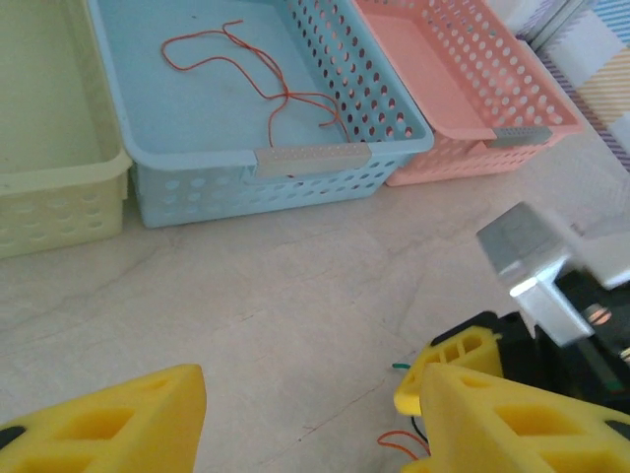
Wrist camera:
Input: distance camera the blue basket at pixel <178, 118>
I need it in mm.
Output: 311
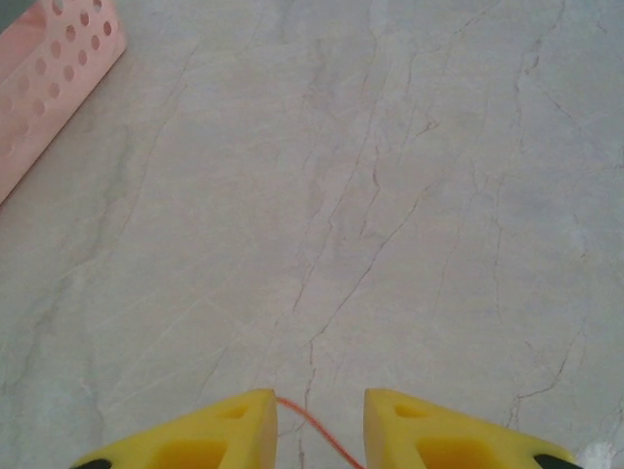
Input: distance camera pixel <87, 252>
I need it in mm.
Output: 216
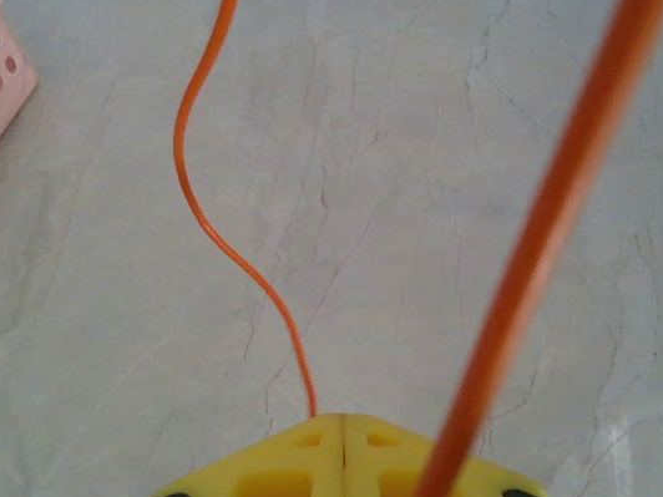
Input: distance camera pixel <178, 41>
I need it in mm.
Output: 314
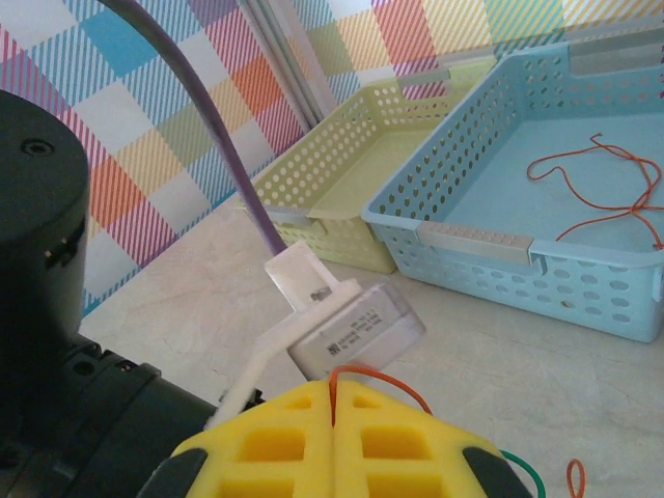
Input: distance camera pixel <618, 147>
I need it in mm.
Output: 374
